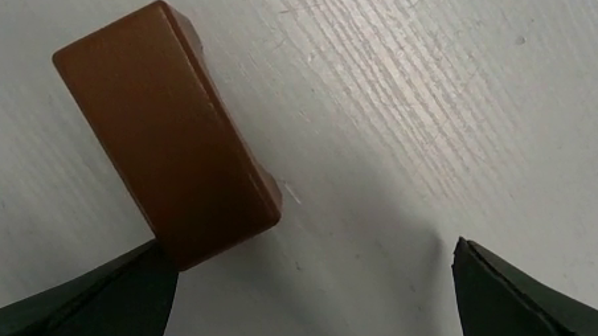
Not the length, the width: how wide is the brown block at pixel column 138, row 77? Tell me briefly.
Close to 0.029m.
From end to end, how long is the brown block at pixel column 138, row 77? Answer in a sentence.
That's around 0.058m.
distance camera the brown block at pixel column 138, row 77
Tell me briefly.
0.118m.
